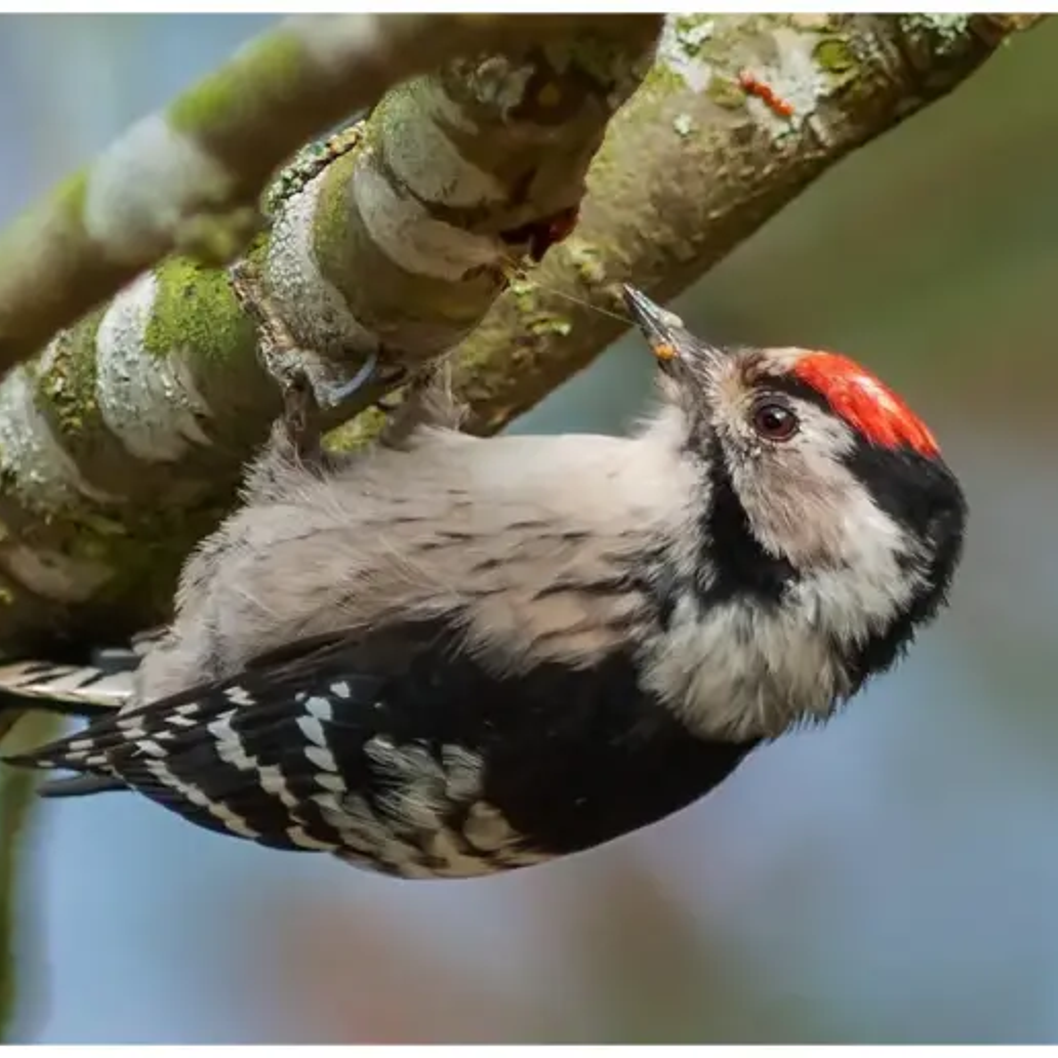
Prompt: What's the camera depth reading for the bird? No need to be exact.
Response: 31cm

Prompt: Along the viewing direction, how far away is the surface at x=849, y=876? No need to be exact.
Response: 36cm

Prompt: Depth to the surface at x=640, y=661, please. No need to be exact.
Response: 31cm

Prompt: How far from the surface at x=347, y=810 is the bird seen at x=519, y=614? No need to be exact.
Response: 4cm

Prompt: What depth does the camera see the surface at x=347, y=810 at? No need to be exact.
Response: 32cm

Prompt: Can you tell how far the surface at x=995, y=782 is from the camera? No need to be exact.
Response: 35cm

